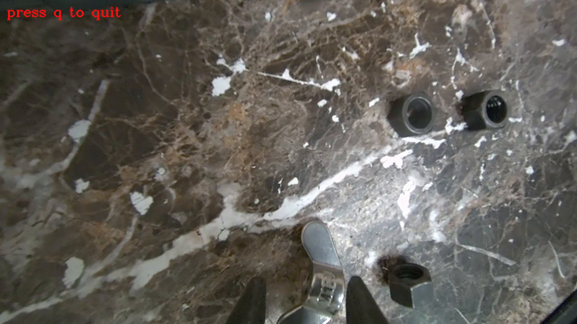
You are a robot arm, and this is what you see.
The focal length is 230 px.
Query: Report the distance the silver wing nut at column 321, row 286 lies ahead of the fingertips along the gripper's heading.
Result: The silver wing nut at column 321, row 286: 0.4 inches.
